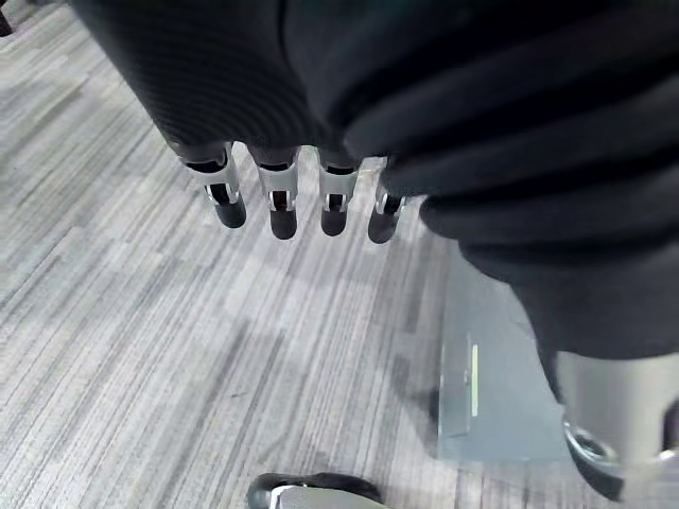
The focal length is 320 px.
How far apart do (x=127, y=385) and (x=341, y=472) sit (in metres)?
0.36

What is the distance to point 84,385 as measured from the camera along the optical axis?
0.50m

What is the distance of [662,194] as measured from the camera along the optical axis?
2.55 inches

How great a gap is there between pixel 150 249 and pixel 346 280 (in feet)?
1.23

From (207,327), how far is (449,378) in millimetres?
423

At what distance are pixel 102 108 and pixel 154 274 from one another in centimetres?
48.1

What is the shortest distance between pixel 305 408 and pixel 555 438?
343 mm

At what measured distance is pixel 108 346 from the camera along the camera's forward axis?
530mm

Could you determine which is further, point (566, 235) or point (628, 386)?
point (628, 386)

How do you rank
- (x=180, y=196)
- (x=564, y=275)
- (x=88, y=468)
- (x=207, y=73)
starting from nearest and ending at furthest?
(x=207, y=73) < (x=564, y=275) < (x=88, y=468) < (x=180, y=196)

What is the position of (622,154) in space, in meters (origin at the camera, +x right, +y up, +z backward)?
(0.055, 0.022, -0.065)

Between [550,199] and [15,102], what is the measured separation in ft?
3.75

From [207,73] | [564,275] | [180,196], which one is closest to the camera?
[207,73]

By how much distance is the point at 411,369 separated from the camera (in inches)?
22.12

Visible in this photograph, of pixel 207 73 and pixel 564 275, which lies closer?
pixel 207 73

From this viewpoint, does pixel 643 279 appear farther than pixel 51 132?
No

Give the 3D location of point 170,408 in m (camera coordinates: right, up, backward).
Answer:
(-0.274, -0.223, -0.500)

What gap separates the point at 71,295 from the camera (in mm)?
559

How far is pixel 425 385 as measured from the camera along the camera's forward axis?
55.3cm

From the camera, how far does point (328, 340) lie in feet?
1.87

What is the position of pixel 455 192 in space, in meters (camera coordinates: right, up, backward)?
(0.021, 0.014, -0.062)

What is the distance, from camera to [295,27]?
0.173 feet

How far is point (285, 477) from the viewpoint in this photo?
1.560 feet
